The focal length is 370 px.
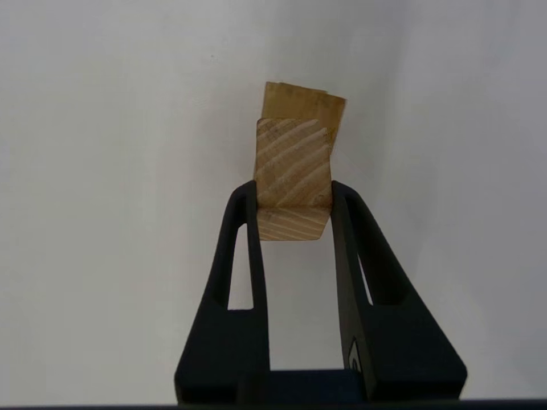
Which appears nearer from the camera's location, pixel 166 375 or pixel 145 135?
pixel 145 135

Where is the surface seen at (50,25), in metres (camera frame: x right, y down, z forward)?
(-0.114, -0.092, 0.186)

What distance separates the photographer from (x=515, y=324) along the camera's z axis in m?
0.236

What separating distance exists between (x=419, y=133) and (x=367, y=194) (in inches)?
1.69

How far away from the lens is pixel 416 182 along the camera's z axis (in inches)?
8.24

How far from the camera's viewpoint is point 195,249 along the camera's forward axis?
221 mm

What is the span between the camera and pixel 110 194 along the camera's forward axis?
0.692ft

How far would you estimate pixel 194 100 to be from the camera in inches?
7.74

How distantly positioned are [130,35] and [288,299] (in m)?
0.174

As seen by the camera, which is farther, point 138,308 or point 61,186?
point 138,308

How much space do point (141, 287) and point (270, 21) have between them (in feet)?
0.559

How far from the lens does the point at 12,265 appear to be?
22.3 centimetres

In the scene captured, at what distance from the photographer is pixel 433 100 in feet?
0.645

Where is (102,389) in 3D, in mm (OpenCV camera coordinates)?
(-118, 128, 250)

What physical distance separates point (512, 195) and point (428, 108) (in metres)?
0.073

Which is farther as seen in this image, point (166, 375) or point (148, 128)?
point (166, 375)

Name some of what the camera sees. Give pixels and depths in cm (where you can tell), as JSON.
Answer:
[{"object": "arch", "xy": [305, 102]}, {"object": "bar", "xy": [293, 165], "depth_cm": 12.5}]

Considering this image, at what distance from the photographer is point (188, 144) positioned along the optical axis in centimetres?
20.3
